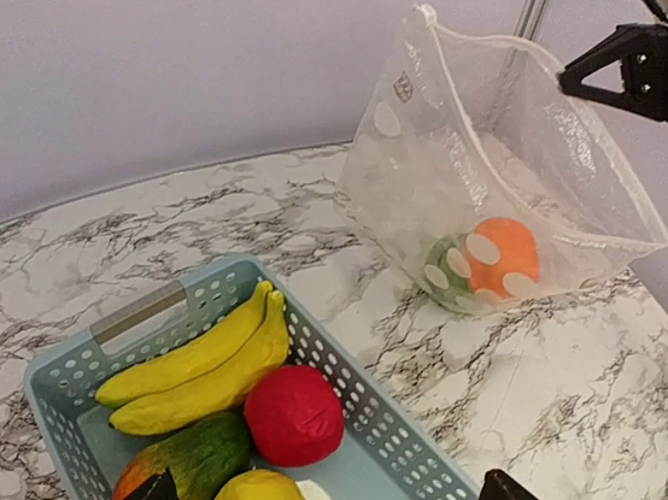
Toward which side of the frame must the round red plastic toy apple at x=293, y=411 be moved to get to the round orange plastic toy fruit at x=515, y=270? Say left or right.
right
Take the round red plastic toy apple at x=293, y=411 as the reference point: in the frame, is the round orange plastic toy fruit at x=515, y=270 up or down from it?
up
